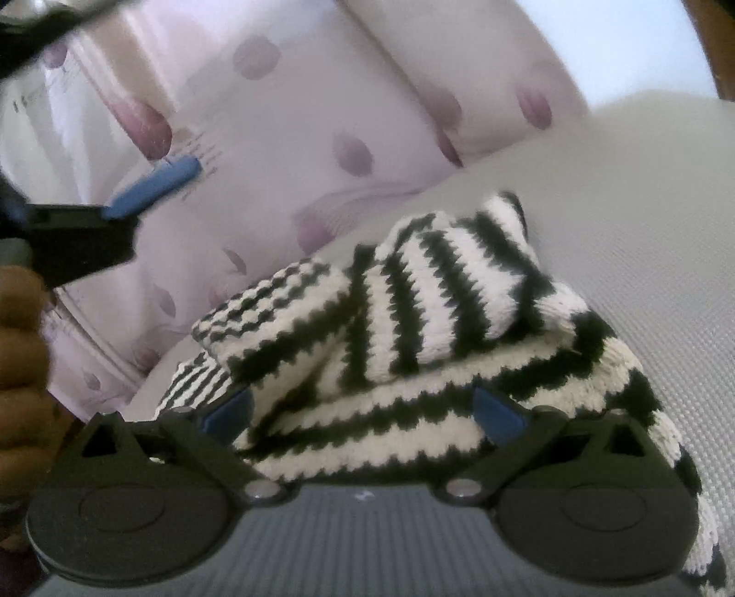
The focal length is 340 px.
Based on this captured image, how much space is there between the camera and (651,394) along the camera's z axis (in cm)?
9.6

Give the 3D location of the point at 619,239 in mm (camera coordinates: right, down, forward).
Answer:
(160, -44, 171)

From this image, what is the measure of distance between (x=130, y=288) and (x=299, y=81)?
1.846 feet

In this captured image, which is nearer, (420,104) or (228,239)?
(420,104)

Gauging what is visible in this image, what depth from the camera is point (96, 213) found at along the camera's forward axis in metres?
0.141

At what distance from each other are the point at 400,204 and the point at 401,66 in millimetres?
218

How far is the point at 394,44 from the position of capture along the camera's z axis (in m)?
0.361

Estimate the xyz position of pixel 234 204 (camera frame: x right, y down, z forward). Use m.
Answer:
(-0.221, -0.181, 0.545)

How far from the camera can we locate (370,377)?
8.21 inches

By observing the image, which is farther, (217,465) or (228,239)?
(228,239)

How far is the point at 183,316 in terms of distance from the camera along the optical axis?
706 mm

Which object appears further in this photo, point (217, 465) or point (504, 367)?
point (504, 367)

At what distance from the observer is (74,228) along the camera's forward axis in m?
0.128

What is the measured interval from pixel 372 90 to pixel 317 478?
488mm

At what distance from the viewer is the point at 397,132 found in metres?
0.466

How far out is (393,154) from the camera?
487 mm

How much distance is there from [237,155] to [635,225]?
54.1cm
